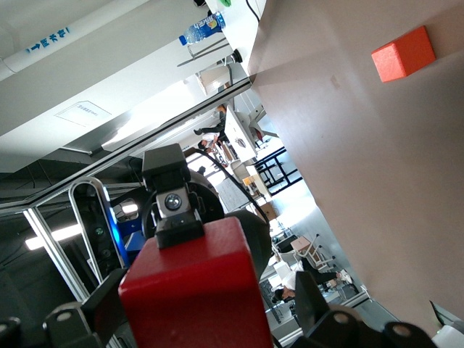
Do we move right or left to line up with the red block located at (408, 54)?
right
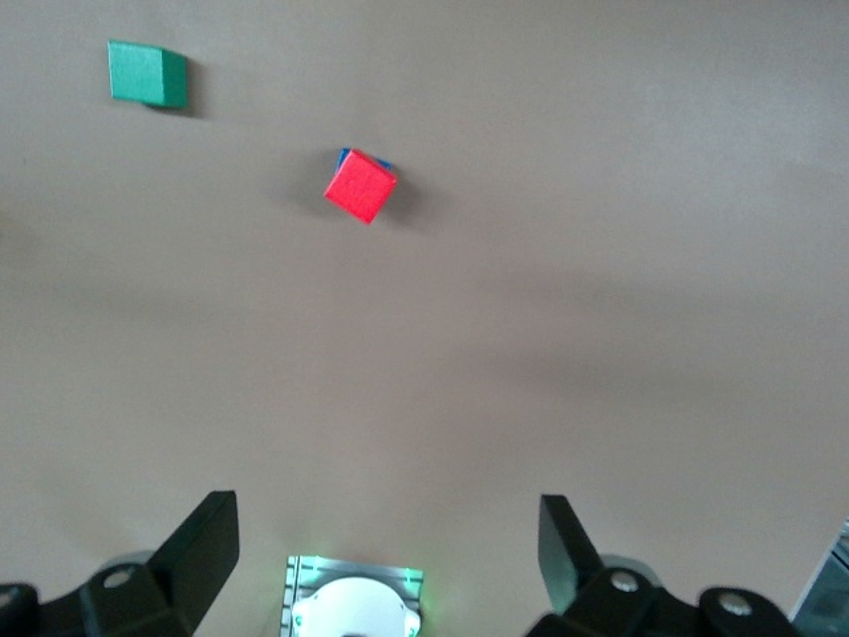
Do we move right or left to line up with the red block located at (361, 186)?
left
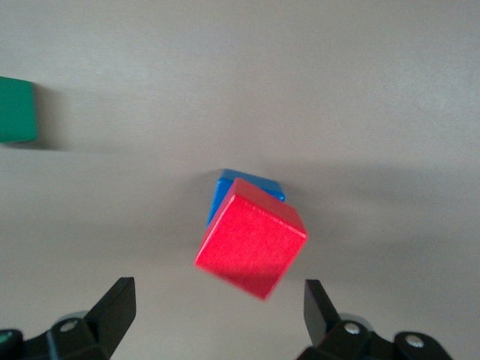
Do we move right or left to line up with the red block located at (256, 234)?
right
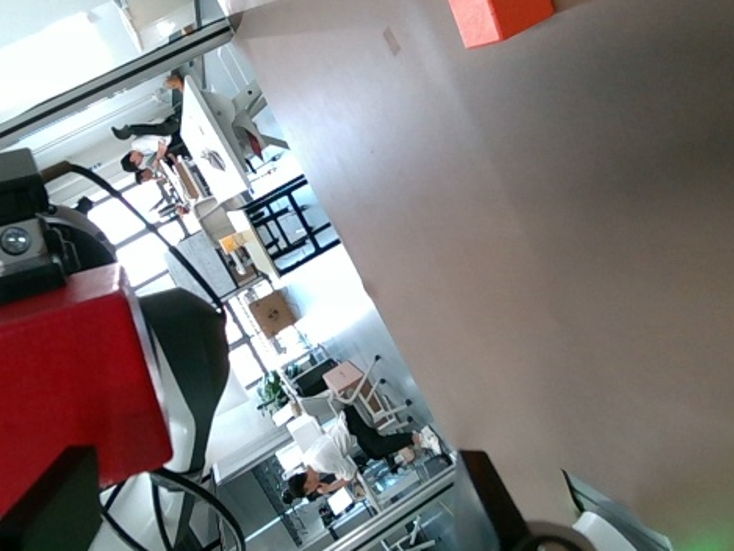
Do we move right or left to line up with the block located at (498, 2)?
right
